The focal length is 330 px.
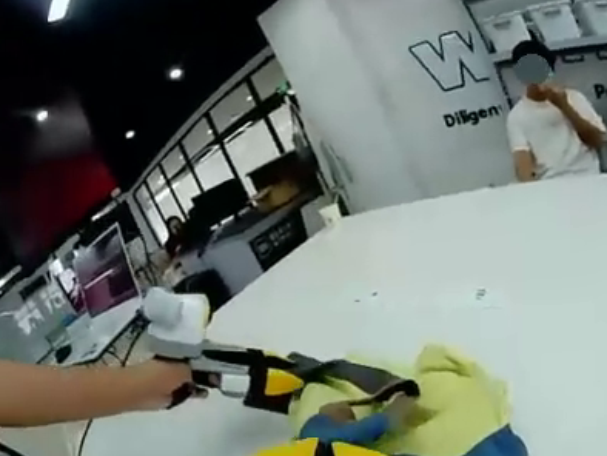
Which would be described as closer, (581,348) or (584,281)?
(581,348)

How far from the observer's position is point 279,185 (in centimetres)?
263.3

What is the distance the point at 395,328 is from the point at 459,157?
2.096m

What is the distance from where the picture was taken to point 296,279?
28.52 inches

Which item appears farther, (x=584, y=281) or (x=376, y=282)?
(x=376, y=282)

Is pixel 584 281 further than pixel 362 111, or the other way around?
pixel 362 111

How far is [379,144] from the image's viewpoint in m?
2.422

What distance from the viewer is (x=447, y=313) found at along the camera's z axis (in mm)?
411

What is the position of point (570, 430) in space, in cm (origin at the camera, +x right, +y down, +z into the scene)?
(23.2, 15.7, 16.7)

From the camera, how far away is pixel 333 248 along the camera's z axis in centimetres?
85.6

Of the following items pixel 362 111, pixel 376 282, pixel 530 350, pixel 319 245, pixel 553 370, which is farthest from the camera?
pixel 362 111

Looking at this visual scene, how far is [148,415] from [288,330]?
269 mm

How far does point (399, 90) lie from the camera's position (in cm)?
218.2

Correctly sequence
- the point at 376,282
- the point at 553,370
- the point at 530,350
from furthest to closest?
the point at 376,282 > the point at 530,350 > the point at 553,370

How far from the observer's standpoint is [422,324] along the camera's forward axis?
1.336 ft

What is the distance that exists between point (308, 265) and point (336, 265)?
87mm

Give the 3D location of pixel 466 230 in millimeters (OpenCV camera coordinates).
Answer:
(367, -8, 682)

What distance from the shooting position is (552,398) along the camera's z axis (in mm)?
210

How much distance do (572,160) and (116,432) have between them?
1.609 metres

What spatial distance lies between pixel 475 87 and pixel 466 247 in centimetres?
185.8

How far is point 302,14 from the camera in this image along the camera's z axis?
7.645 feet

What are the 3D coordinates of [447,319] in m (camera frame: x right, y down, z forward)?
(0.196, 0.118, 0.399)

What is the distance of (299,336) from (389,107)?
2.182m
